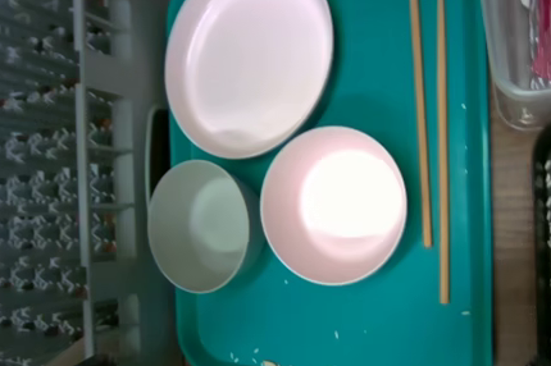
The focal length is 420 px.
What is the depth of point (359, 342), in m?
0.357
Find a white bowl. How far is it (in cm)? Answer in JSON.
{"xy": [335, 195], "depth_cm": 35.6}
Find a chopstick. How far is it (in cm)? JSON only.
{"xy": [419, 77], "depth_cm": 32.5}
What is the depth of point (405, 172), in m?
0.335
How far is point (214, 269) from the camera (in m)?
0.412
